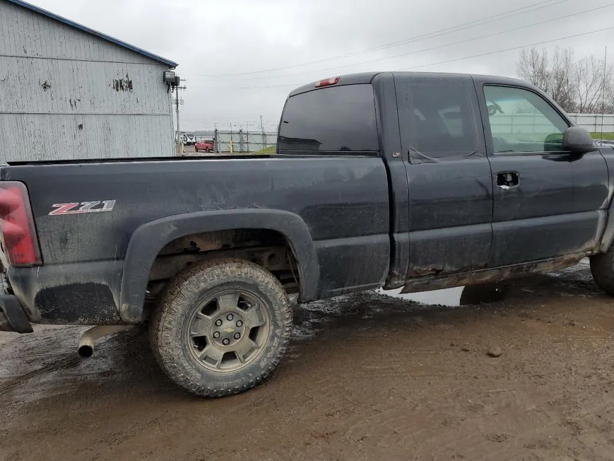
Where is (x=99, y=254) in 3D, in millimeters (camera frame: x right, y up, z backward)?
(-1101, -126, -2873)

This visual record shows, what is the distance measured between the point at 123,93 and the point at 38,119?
350 centimetres

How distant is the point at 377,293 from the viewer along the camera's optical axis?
5.46 meters

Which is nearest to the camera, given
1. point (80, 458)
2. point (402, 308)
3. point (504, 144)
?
point (80, 458)

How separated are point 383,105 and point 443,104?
0.52 metres

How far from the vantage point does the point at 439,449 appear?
2598mm

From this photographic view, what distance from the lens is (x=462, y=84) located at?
396cm

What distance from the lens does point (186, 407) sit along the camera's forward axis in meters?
3.16

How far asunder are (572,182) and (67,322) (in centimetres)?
375

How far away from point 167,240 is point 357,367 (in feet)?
5.11

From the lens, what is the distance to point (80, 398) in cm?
335

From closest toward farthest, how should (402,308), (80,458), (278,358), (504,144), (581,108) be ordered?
(80,458) → (278,358) → (504,144) → (402,308) → (581,108)

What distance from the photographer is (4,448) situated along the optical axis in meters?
2.81

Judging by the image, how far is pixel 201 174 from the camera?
303 cm

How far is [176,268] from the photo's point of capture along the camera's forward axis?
3.31 m

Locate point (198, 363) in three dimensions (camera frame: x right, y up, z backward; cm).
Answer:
(-63, -78, -313)

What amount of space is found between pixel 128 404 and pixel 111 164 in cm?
145

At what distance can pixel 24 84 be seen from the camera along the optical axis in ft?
72.3

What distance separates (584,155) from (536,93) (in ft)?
2.11

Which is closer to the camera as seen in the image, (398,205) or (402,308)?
(398,205)

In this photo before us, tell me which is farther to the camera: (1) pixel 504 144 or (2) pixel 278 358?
(1) pixel 504 144

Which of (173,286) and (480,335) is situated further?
(480,335)

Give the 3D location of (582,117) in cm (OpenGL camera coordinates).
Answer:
(2311, 948, -4361)
